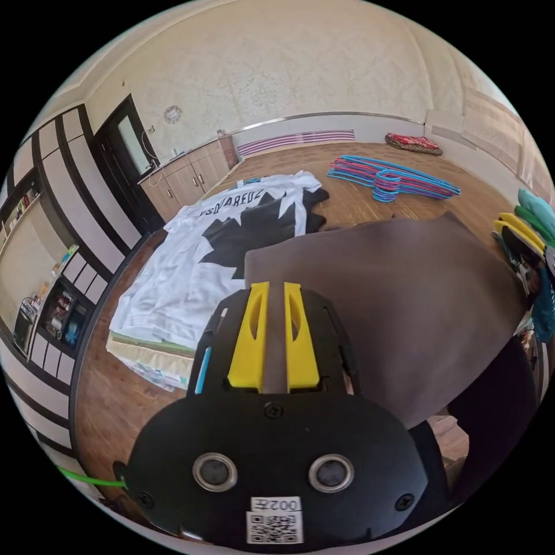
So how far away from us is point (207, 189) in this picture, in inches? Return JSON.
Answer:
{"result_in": 57.2}
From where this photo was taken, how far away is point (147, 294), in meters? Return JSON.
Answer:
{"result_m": 0.335}
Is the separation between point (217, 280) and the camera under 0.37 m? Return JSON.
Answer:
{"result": true}
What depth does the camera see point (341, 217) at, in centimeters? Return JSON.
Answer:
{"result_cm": 36.3}
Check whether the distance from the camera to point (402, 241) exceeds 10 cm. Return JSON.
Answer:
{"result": true}
